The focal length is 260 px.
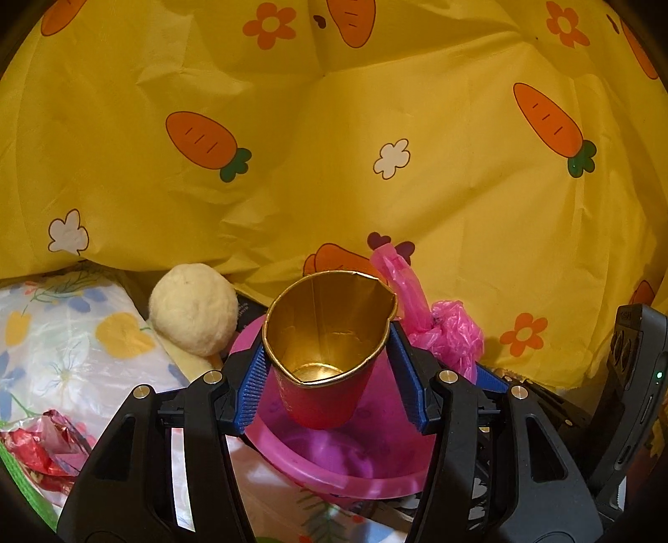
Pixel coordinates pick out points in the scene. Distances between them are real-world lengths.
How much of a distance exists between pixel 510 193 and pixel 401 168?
169 millimetres

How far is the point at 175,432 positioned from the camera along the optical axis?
14.8 centimetres

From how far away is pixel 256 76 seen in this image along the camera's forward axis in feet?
1.03

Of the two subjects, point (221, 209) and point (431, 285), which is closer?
point (431, 285)

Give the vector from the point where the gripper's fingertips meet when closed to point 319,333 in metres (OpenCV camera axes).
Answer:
(-0.007, 0.007, 0.021)

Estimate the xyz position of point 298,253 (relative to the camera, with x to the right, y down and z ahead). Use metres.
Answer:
(-0.059, -0.023, 0.466)

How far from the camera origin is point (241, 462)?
0.16 m

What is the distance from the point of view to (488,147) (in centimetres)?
28.5

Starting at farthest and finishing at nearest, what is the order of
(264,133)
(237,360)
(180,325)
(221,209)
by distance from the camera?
(221,209) → (264,133) → (180,325) → (237,360)

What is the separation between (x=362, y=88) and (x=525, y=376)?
1.856 feet

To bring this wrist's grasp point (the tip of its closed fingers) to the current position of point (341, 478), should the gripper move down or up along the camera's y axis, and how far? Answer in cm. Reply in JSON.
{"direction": "down", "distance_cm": 9.1}

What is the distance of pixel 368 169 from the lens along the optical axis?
14.92 inches

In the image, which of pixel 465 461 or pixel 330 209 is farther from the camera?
pixel 330 209

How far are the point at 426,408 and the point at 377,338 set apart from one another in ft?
0.24

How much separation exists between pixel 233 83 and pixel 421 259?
0.41 metres

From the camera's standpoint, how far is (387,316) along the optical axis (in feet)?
0.42

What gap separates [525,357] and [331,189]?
44.7cm

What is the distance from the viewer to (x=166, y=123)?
0.912 feet

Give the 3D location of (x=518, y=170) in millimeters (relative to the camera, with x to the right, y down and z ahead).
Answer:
(269, -137, 272)

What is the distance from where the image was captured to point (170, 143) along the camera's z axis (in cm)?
30.1

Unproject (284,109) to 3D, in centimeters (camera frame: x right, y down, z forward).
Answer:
(-8.1, -27.6, 38.3)

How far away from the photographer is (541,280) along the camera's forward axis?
28.5cm

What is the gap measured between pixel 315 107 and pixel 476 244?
0.36 metres

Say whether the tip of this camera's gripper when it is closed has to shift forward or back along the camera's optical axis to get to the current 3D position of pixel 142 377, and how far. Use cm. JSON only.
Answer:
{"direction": "forward", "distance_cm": 5.9}

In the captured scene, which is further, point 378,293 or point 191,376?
point 191,376

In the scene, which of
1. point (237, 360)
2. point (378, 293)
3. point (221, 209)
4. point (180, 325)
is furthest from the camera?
point (221, 209)

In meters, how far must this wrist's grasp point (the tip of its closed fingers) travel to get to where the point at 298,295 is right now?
0.03
